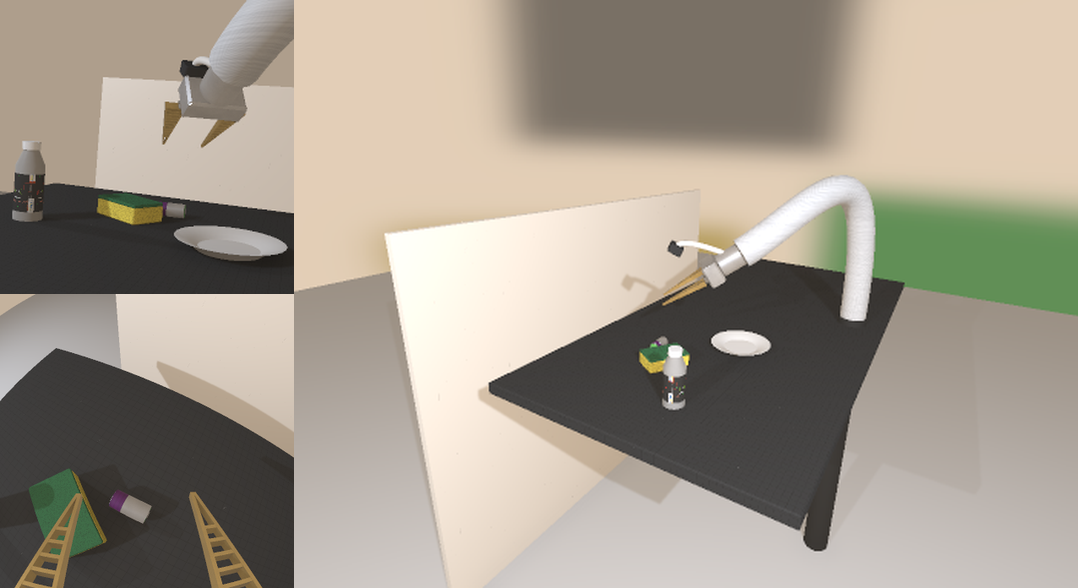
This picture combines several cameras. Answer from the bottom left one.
Let me check the distance from the sponge at (54, 504) to the battery at (130, 506). Round it.
Answer: Approximately 4 inches.
which one is more distant point (59, 454) or the battery at (130, 506)
Answer: Point (59, 454).
Checking: how far is the sponge at (54, 504) from my camera right now? Round it.
Answer: Approximately 8 inches.
How far does the camera sit from point (98, 536)? Round it.
Answer: Approximately 8 inches.
